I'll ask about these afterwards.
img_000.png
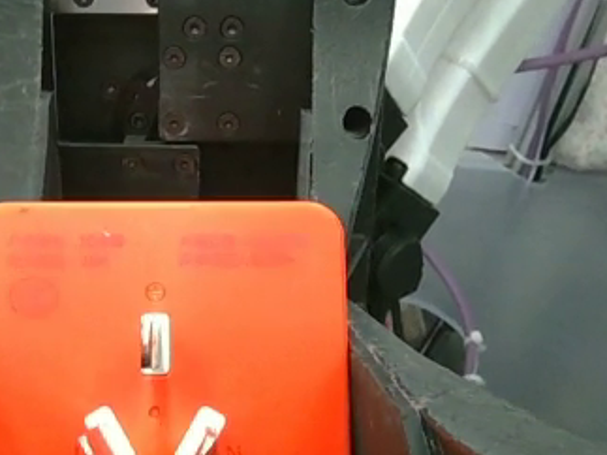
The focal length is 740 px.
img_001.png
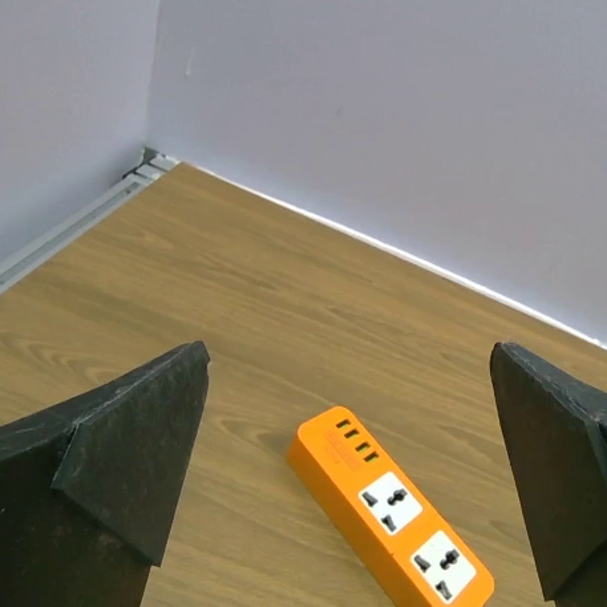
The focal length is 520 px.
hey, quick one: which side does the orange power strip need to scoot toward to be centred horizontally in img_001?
left
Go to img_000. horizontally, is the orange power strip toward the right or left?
left
